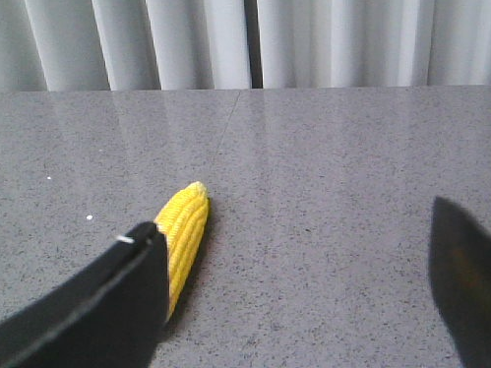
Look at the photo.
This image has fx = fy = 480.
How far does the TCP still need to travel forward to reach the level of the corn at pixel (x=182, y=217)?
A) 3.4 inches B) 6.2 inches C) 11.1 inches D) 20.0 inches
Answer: C) 11.1 inches
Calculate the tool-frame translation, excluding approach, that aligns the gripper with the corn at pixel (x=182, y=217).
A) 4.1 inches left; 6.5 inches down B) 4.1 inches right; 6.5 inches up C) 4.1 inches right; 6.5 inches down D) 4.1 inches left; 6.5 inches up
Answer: A) 4.1 inches left; 6.5 inches down
